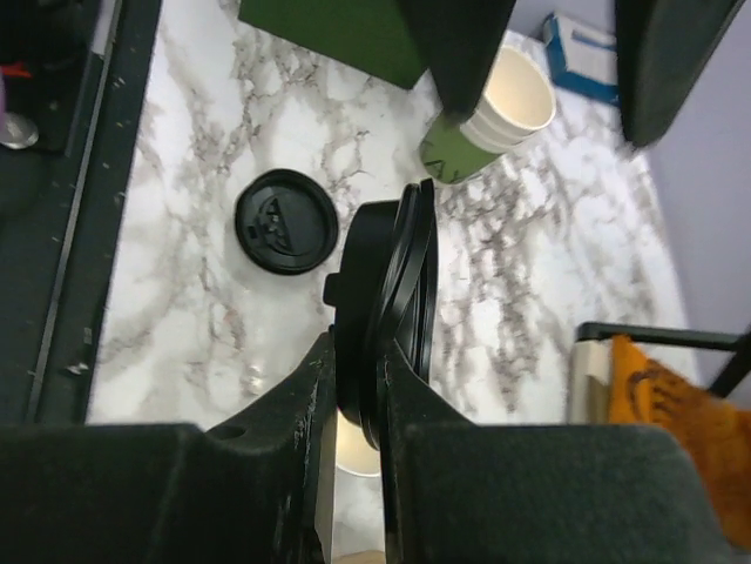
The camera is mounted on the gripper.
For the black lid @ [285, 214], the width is 9 cm.
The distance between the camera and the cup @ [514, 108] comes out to 42 cm.
